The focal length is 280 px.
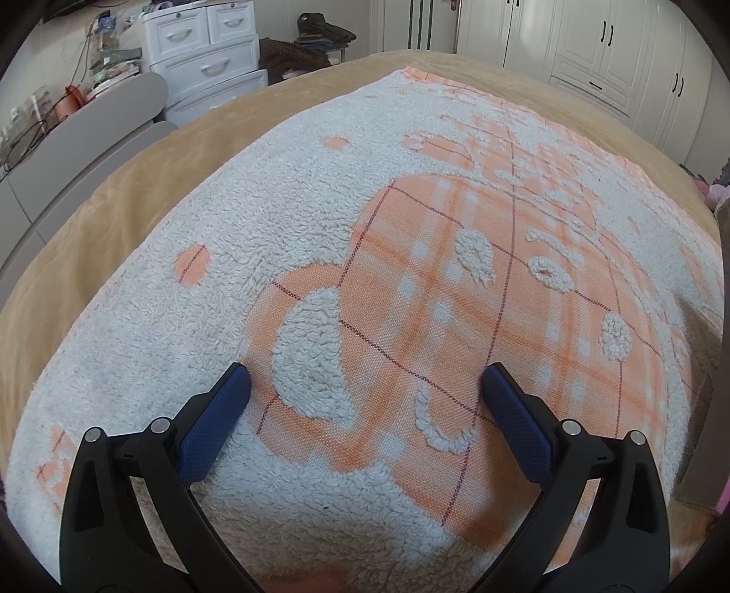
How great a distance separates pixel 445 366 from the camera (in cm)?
9.7

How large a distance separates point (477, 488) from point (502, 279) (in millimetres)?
89

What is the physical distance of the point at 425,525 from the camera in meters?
0.063

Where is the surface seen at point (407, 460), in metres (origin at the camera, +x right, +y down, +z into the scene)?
(0.014, 0.054, 0.077)

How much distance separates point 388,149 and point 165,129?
91.6 cm

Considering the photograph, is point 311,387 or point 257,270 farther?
point 257,270

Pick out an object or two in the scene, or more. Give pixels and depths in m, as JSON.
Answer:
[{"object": "towel", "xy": [256, 196], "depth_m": 0.145}, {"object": "tan bedspread", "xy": [137, 183], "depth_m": 0.166}]

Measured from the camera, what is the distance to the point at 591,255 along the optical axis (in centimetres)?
13.2

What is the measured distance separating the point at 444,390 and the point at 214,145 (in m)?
0.247

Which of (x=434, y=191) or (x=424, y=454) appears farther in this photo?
(x=434, y=191)

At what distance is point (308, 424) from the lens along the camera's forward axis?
83mm

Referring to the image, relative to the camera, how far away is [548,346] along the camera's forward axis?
10.0 cm

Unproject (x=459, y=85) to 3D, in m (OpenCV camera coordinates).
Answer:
(0.157, -0.339, 0.356)

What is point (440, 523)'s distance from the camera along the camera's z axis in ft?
0.208

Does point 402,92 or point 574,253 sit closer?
point 574,253

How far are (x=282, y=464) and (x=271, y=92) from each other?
41.6 cm

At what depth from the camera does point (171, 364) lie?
88 millimetres

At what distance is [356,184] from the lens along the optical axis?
0.153m
